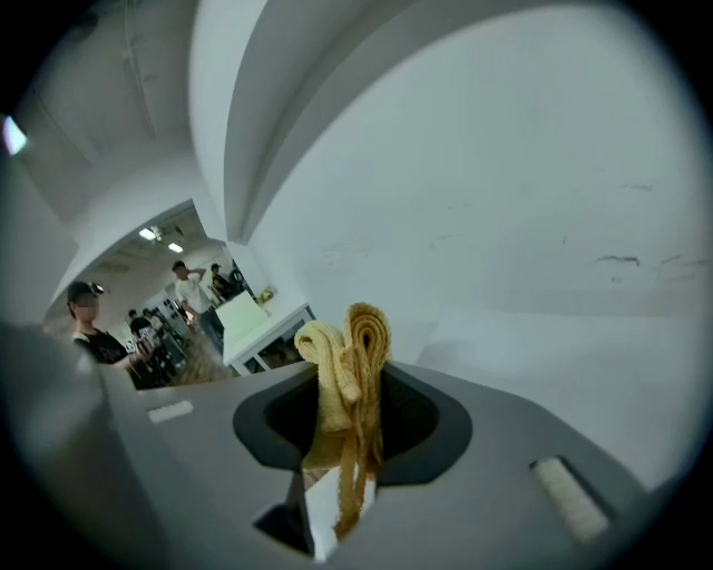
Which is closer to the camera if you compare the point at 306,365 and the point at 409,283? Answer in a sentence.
Weighing the point at 306,365 against the point at 409,283 for camera distance, the nearer is the point at 306,365.
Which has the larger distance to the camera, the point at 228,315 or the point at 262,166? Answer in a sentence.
Of the point at 228,315 and the point at 262,166, the camera is farther from the point at 228,315.
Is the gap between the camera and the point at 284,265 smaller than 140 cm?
yes
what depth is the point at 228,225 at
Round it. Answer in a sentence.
The point at 228,225 has a depth from the camera of 110 cm.
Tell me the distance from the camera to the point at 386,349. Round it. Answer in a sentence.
Measured from the camera, the point at 386,349 is 10 cm away.
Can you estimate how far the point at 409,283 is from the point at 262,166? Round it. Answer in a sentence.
Between the point at 262,166 and the point at 409,283, the distance is 75 cm.
